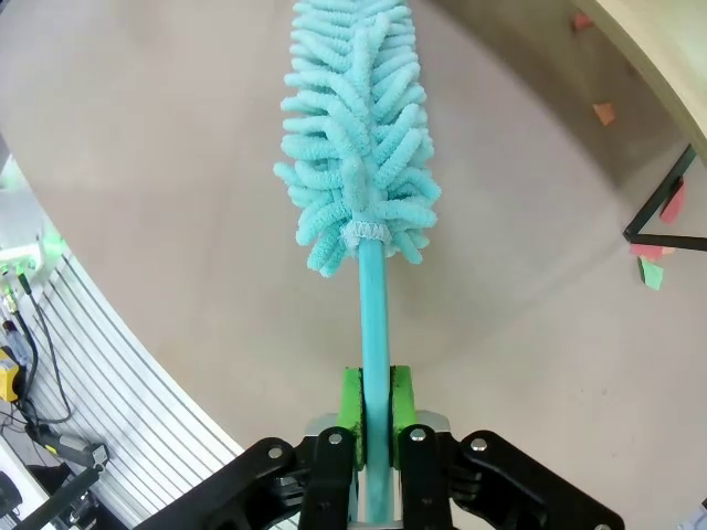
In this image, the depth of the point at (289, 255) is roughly 33cm.
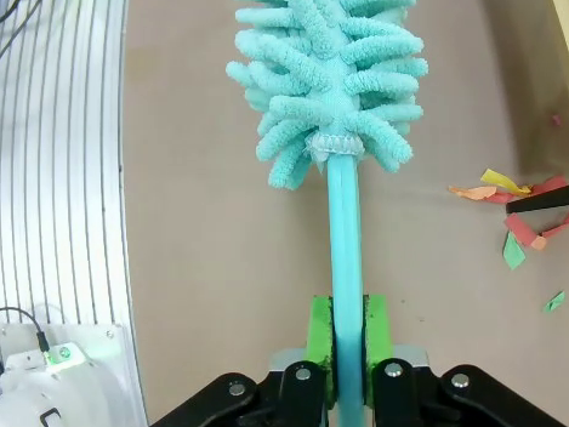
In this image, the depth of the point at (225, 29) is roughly 45cm.
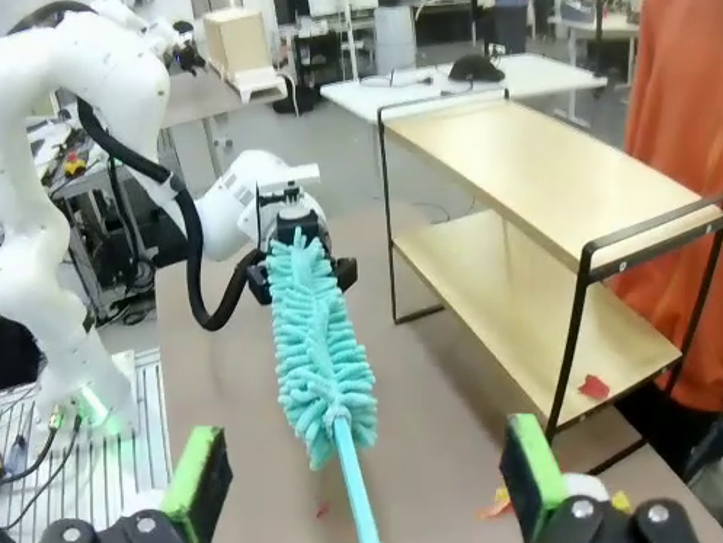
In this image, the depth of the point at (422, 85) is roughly 209cm.
